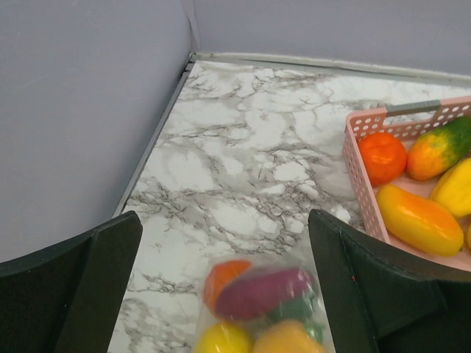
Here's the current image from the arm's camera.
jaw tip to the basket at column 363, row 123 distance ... 37.8 cm
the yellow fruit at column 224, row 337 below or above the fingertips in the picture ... below
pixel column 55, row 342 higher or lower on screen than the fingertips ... lower
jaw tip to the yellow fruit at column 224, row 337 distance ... 22.7 cm
